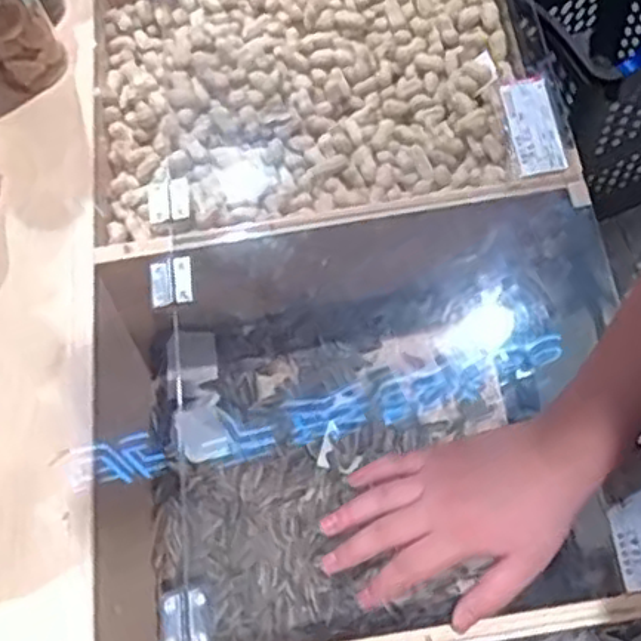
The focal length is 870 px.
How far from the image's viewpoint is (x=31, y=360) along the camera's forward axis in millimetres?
699

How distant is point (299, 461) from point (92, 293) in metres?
0.230

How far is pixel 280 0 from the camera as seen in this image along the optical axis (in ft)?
2.868

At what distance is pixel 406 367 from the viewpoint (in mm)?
801

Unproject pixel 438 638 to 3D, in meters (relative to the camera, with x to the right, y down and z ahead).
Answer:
(0.079, 0.208, 0.574)

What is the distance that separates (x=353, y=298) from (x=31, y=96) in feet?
1.149

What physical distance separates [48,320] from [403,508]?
331 mm

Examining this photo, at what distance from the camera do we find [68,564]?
624 mm

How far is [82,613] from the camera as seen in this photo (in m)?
0.611

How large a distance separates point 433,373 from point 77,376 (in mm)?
308

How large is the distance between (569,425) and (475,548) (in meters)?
0.098

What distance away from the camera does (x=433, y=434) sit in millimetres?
780

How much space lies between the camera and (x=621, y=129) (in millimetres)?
1323

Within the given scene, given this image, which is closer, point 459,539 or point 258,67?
point 459,539

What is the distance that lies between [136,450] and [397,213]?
1.009 feet

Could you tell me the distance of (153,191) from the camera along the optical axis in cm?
75.4

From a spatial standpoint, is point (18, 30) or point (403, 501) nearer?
point (403, 501)

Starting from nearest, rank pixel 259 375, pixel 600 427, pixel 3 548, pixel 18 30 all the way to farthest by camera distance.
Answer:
pixel 600 427 → pixel 3 548 → pixel 18 30 → pixel 259 375

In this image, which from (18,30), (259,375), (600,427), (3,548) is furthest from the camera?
(259,375)

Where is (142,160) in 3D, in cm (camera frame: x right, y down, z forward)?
(-15.7, -14.4, 78.8)

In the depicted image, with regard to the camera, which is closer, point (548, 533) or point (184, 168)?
point (548, 533)

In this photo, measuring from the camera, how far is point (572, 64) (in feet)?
3.837

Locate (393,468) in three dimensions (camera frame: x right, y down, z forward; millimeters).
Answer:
(50, 101, 595)
